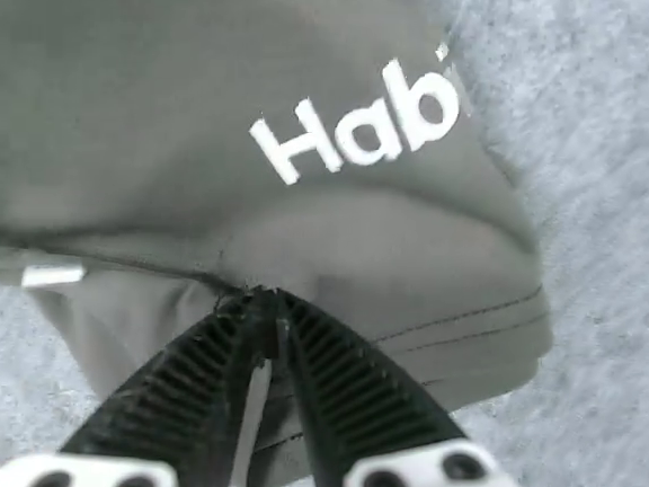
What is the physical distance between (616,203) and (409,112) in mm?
75

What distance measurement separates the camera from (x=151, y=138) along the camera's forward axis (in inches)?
5.34

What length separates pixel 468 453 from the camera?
0.262 ft

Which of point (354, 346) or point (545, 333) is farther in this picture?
point (545, 333)

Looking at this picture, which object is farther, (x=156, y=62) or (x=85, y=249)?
(x=85, y=249)

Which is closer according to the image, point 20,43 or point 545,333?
point 20,43

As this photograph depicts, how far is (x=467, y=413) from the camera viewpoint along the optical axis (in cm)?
20.3

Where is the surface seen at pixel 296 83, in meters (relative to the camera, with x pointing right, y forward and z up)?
(-0.007, 0.128, 0.040)

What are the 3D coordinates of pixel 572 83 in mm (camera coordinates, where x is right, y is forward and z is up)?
(67, 140, 43)

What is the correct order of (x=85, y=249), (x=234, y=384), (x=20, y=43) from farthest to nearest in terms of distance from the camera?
(x=85, y=249), (x=20, y=43), (x=234, y=384)

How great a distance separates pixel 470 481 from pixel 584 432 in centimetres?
15.6

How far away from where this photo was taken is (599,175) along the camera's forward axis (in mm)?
152

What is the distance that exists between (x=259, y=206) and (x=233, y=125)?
24 millimetres

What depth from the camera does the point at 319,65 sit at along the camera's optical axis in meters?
0.126

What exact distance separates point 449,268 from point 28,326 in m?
0.154

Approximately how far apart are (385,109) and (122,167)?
0.239 feet

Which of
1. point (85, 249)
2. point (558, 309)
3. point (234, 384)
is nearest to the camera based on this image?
point (234, 384)

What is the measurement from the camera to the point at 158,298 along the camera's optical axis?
0.501 feet

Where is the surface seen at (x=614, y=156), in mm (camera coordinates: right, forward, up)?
(83, 150, 25)

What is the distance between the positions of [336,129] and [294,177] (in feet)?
0.058

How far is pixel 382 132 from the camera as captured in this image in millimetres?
131

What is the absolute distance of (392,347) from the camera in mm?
162

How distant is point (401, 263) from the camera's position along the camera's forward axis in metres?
0.149
